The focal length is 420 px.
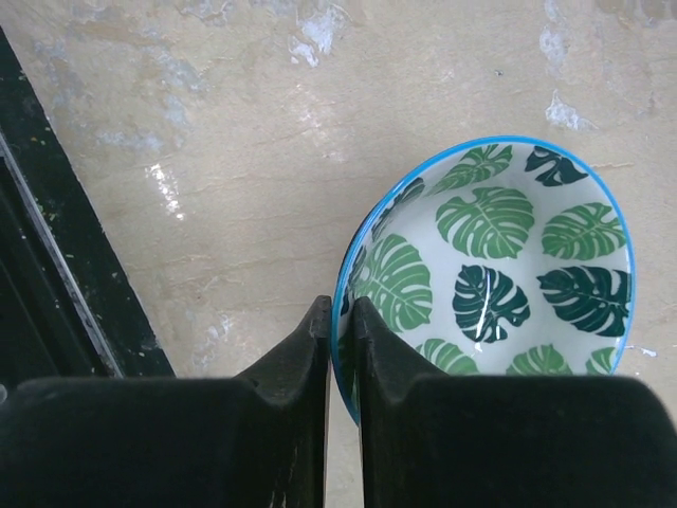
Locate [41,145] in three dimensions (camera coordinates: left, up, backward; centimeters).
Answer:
(17.2, 6.5, -23.2)

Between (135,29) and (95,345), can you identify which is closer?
(135,29)

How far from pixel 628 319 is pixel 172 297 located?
21.2 cm

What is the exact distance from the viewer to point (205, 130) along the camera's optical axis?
0.716 ft

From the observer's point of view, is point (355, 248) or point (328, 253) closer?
point (355, 248)

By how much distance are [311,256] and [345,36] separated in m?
0.12

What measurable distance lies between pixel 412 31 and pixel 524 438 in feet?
0.74

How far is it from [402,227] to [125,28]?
0.18m

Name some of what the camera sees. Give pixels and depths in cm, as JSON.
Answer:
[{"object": "green leaf bowl", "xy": [497, 266], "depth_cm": 18.1}]

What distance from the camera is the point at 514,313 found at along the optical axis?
0.597ft

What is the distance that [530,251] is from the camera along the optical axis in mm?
177

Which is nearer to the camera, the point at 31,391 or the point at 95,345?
the point at 31,391

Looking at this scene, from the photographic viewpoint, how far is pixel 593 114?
21.7 centimetres

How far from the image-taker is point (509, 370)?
18.1cm

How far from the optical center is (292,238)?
0.728 ft

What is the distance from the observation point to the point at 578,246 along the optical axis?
0.17 meters

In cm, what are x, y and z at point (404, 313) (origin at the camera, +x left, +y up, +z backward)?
(-2.5, -2.3, -17.8)

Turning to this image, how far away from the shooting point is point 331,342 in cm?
12.2
